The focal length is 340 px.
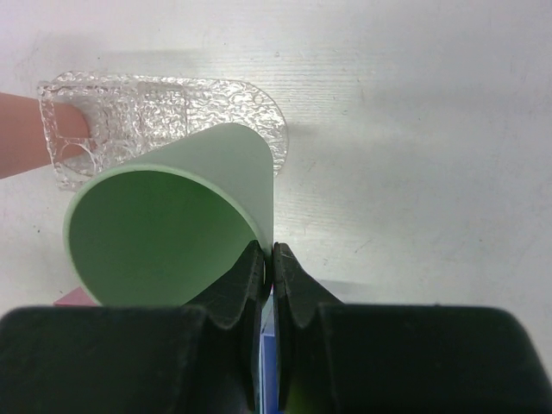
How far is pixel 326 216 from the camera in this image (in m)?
0.36

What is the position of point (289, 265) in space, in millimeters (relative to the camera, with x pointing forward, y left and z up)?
(109, -5, -19)

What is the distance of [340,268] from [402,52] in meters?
0.22

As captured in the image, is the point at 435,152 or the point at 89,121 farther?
the point at 89,121

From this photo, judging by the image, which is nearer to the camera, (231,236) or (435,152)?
(231,236)

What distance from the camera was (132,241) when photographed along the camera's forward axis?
0.563 feet

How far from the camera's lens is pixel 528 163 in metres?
0.30

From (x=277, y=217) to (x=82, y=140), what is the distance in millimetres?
236

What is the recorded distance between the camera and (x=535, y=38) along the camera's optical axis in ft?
0.91

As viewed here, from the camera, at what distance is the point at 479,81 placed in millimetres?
293

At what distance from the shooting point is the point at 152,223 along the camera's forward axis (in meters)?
0.18

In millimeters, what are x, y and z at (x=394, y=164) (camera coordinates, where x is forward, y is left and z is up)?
(327, -116, 40)

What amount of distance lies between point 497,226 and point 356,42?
21.8cm

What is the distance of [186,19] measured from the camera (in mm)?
332

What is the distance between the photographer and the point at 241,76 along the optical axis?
13.23 inches

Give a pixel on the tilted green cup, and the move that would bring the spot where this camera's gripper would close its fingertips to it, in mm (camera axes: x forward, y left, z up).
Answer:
[164,228], offset (43, 59, 6)

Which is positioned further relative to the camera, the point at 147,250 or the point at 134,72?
the point at 134,72

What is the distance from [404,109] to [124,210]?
25.9 cm
